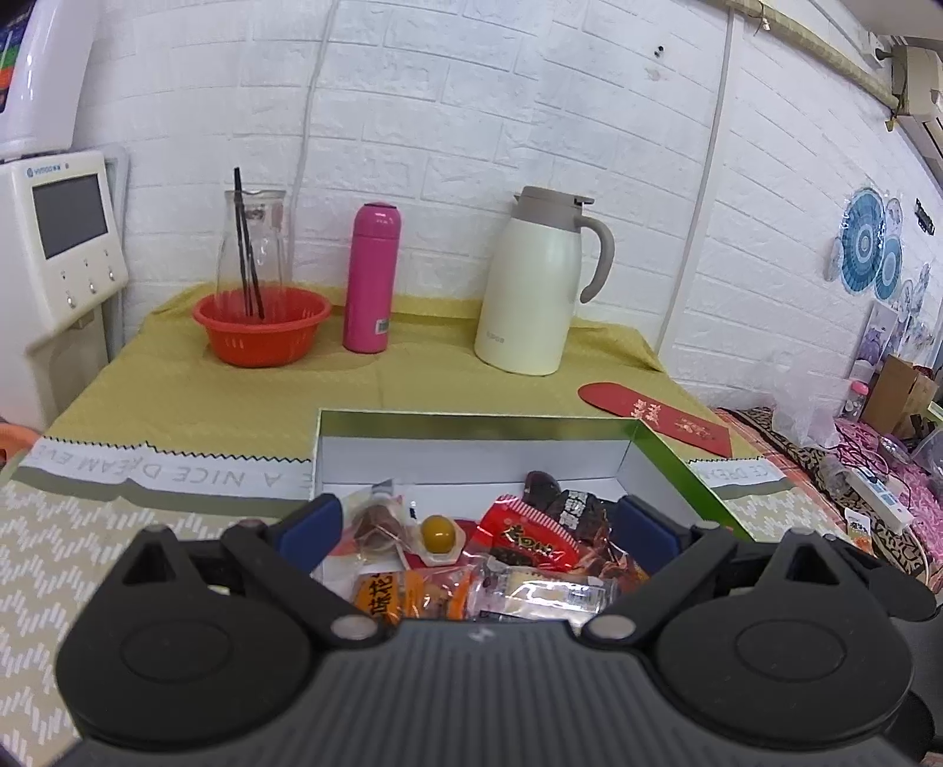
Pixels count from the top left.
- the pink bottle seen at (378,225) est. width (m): 0.060
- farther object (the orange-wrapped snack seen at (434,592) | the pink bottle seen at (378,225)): pink bottle
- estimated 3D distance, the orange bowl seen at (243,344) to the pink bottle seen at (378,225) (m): 0.219
